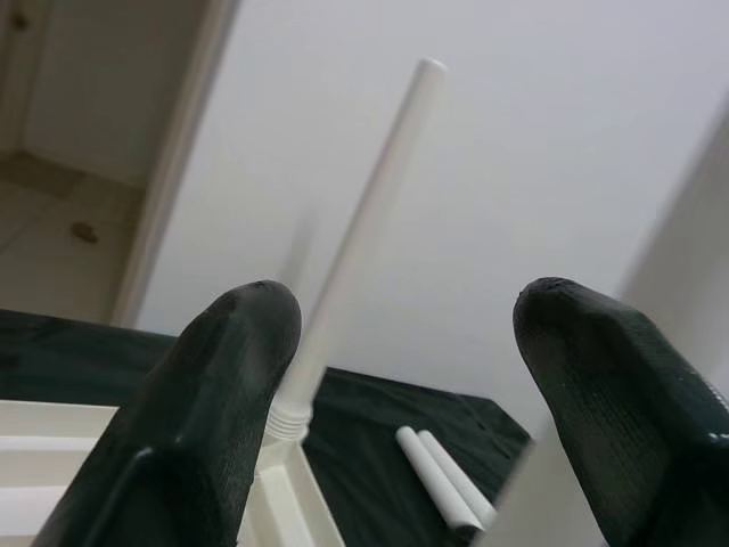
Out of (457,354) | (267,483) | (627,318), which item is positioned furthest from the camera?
(457,354)

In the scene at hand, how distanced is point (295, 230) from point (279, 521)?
0.320 metres

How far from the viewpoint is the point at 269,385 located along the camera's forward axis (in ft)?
0.271

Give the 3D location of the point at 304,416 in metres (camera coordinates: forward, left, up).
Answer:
(0.438, 0.061, -0.137)

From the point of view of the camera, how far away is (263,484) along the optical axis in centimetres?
41.1

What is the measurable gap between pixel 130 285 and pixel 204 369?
1.931 feet

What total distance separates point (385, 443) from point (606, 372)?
21.56 inches

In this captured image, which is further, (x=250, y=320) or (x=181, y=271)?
(x=181, y=271)

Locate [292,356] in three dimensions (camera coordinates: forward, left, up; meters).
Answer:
(0.098, 0.016, -0.018)

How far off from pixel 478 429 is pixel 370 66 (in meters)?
0.549

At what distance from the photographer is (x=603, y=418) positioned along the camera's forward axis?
6.9 cm

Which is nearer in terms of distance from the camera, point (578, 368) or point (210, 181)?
point (578, 368)

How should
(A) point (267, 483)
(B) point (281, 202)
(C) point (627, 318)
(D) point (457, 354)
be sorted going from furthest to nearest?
(D) point (457, 354) → (B) point (281, 202) → (A) point (267, 483) → (C) point (627, 318)

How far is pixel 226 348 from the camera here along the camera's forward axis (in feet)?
0.221

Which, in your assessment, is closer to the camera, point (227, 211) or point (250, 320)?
point (250, 320)

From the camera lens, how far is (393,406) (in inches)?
27.01

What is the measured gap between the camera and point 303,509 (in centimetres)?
40.1

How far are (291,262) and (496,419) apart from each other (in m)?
0.453

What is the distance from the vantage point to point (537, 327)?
0.088m

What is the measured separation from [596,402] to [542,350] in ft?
0.057

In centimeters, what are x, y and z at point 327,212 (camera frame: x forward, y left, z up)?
(57.9, 5.2, 7.3)

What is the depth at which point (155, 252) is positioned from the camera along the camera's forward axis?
20.94 inches

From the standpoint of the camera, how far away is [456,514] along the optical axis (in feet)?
1.534
